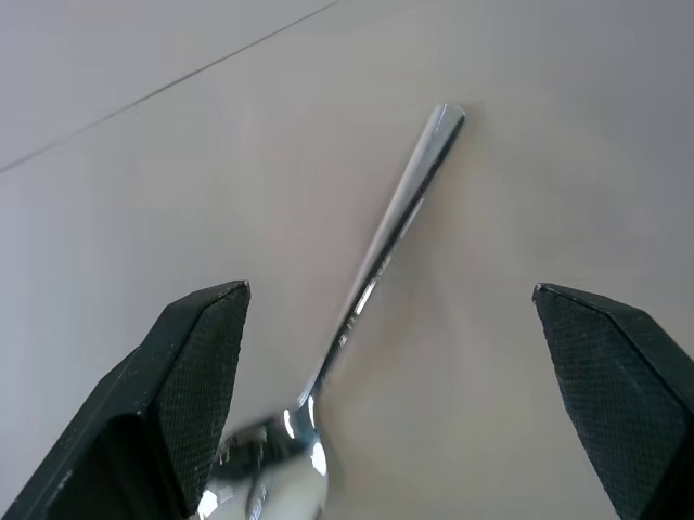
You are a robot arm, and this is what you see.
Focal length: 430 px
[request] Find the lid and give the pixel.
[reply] No lid in view, so I can't say.
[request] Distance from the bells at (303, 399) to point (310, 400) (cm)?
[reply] I can't see the bells here.
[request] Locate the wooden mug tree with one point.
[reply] This photo doesn't show any wooden mug tree.
